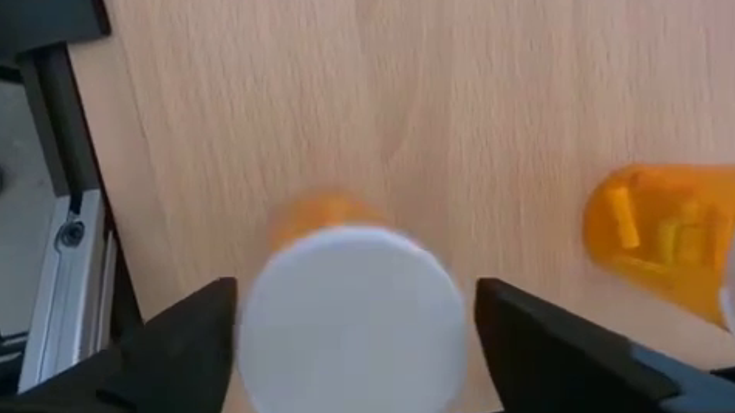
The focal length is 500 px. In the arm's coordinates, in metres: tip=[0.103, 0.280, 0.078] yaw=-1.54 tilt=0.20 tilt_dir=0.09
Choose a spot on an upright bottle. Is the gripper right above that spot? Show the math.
Upright bottle: at (350, 334)
Going straight down, the gripper lands at: (362, 296)
Gap right in the picture ≈ -0.003 m
Gap up in the picture ≈ -0.002 m
Picture right, in the arm's axes = (cos(yaw), sin(yaw)) = (cos(-1.54), sin(-1.54)) = (0.031, -1.000)
Picture up, in the arm's axes = (-sin(yaw), cos(yaw)) = (1.000, 0.031)
Move = gap right · picture right + gap up · picture up = -0.003 · (0.031, -1.000) + (-0.002) · (1.000, 0.031) = (-0.002, 0.003) m
Goal = tip + move = (0.103, 0.280) + (-0.002, 0.003) = (0.101, 0.283) m
Distance to move = √((-0.002)² + 0.003²) = 0.004 m
Lined up (within 0.02 m)? 0.004 < 0.02, so yes
